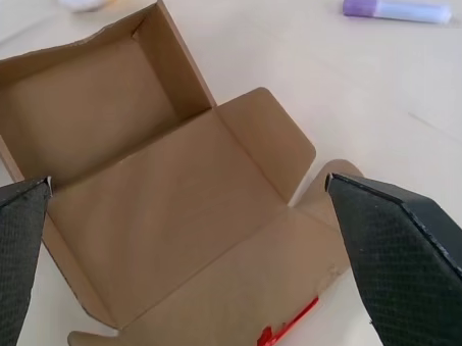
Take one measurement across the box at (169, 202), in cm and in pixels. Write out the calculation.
Actual size ≈ 17.7 cm
Endpoints: (50, 252), (310, 143)
Size in the image = √((310 - 50)² + (252 - 143)²) = 282 px
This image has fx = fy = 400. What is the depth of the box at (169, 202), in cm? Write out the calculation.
Depth = focal length · actual size / size in the image = 400 · 17.7 / 282 = 25.1 cm
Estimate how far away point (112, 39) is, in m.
0.32
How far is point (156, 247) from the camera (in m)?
0.25
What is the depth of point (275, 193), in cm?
28.5
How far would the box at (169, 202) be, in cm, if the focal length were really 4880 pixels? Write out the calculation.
Depth = focal length · actual size / size in the image = 4880 · 17.7 / 282 = 306.3 cm
